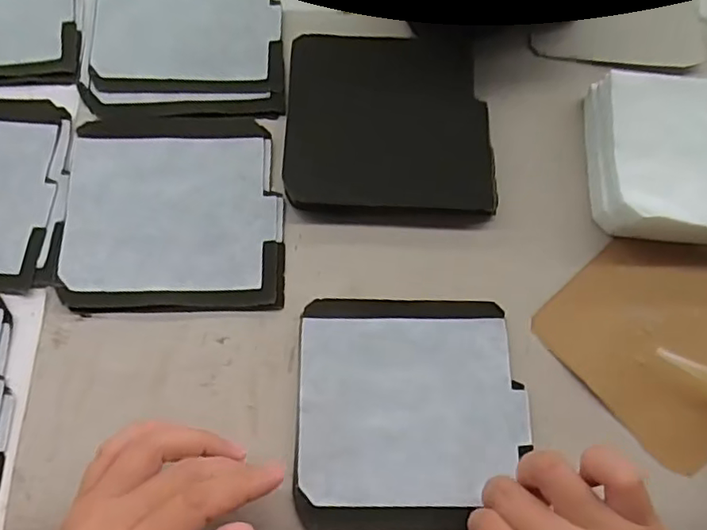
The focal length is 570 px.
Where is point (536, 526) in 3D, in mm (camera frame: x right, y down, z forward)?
(84, 119, 262)

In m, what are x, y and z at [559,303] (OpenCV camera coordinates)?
(0.131, 0.024, 0.365)

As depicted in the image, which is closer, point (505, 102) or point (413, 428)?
point (413, 428)

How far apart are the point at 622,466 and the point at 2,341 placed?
348 mm

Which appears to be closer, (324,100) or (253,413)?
(253,413)

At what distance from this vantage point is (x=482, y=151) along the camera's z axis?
386mm

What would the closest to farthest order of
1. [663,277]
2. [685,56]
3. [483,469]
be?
[483,469], [663,277], [685,56]

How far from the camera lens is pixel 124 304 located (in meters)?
0.36

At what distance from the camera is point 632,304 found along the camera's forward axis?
363 millimetres

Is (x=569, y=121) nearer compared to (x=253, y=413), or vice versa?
(x=253, y=413)

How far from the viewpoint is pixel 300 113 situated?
1.264ft

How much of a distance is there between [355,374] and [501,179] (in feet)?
0.54

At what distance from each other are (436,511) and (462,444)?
40 mm

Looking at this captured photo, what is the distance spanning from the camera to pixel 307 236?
378mm

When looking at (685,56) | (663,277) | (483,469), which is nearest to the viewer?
(483,469)

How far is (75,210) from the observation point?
0.37 metres

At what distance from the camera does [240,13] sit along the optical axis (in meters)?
0.42

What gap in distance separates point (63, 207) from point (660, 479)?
40.7 cm

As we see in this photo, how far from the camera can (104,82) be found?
0.41 m

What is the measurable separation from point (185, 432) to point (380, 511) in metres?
0.12

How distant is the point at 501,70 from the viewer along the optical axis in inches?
16.41

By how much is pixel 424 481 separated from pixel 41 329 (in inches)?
9.76

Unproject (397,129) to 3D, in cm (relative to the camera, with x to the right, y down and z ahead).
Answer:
(3.0, -9.3, 39.5)
